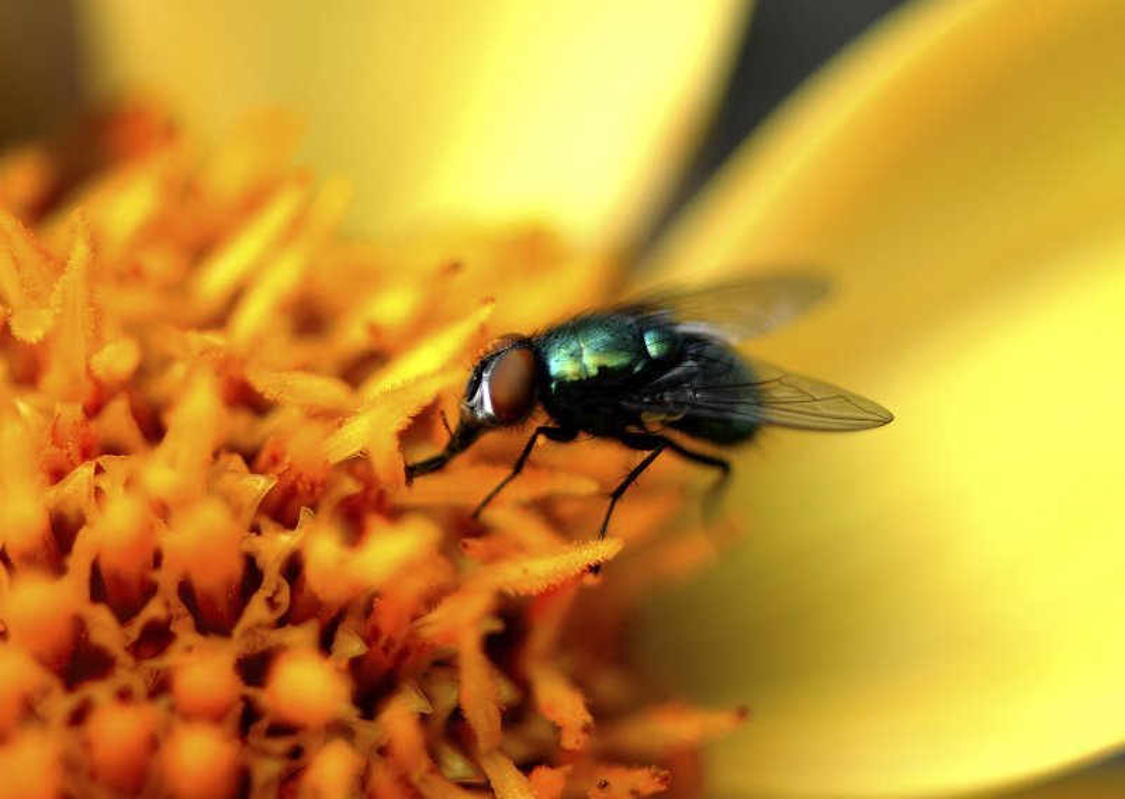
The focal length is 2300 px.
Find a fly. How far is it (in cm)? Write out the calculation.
Pixel: (651, 381)
Edge pixels: (407, 466), (888, 411)
Size in pixels = sqrt((888 - 407)^2 + (466 - 411)^2) = 484 px
Actual size: about 1.1 cm
Distance from the camera = focal length * actual size / size in pixels = 2300 * 1.1 / 484 = 5.2 cm
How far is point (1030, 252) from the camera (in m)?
0.063
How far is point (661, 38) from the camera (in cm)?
6.9
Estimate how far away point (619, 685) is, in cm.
5.7
